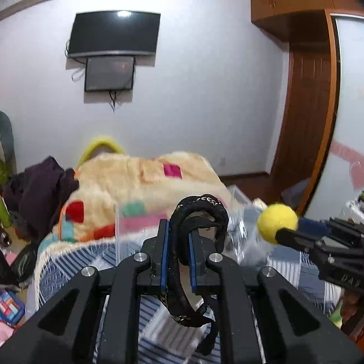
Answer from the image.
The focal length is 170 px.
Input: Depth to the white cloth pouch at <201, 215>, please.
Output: 131 mm
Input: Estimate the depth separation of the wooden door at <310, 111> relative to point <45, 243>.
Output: 1043 mm
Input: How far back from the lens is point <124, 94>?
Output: 1228 mm
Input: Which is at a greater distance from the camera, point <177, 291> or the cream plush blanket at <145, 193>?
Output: the cream plush blanket at <145, 193>
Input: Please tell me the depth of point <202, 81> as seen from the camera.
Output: 1414 mm
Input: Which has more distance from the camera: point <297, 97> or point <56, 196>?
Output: point <297, 97>
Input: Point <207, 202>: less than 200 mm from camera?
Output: yes
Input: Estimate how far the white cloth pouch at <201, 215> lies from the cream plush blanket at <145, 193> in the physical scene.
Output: 538 mm
